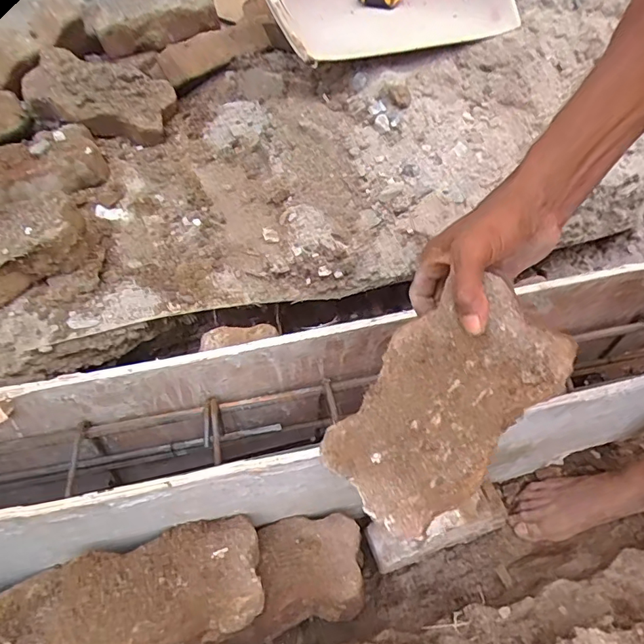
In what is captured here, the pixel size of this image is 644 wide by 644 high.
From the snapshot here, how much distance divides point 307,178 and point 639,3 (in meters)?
0.457

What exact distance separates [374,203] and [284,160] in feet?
0.521

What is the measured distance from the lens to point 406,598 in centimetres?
66.4

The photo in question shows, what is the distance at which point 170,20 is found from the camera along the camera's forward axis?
821 millimetres

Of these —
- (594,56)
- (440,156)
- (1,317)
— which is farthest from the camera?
(594,56)

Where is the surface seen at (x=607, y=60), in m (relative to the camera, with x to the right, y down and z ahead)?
(0.210, -0.193, 0.355)

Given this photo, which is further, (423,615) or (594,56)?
(594,56)

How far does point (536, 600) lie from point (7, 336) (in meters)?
0.724

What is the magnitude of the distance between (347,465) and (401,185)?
0.449 metres

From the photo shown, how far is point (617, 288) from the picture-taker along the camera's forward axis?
2.167 feet

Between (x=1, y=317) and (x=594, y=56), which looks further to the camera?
(x=594, y=56)

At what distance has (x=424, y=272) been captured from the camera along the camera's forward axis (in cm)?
39.5

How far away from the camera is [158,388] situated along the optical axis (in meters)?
0.587

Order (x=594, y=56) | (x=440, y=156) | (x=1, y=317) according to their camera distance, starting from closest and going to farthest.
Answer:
(x=1, y=317)
(x=440, y=156)
(x=594, y=56)

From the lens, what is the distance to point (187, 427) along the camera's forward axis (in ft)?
2.167

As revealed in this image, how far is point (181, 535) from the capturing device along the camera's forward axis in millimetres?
557

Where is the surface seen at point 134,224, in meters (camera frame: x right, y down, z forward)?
(-0.277, -0.144, 0.711)

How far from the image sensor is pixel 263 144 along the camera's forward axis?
2.466ft

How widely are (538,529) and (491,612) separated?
20.4 cm

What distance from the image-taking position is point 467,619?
0.557 metres

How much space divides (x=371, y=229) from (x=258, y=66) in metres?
0.398

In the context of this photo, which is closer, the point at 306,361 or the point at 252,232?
the point at 306,361

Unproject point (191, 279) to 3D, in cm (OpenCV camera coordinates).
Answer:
(-17.9, -5.8, 66.4)
